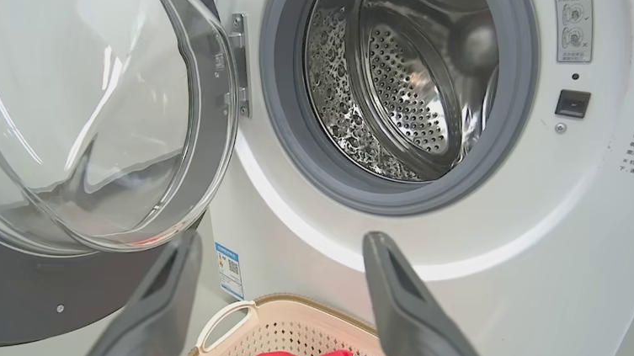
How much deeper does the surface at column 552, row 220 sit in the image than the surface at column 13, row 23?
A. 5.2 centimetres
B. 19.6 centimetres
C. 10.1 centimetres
C

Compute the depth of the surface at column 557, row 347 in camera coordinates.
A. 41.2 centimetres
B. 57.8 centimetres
A

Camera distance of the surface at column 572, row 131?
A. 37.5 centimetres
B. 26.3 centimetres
A

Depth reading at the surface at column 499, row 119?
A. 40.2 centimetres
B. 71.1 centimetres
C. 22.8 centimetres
A

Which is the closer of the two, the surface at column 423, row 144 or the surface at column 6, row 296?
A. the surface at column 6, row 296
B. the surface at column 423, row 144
A

